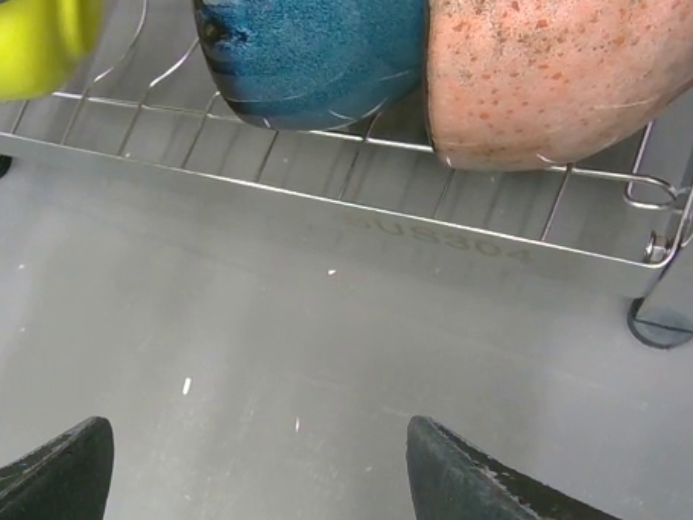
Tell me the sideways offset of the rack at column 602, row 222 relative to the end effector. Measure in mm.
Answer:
Right by 135 millimeters.
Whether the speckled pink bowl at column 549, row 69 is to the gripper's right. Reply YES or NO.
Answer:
YES.
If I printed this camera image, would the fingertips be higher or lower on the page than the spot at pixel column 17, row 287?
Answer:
Lower.
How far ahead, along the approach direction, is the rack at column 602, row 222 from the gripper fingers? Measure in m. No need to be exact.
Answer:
Approx. 0.11 meters.
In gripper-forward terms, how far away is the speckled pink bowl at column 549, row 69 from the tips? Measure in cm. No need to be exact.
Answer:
Approx. 5 centimeters.
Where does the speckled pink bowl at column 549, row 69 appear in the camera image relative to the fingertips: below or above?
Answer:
Above.
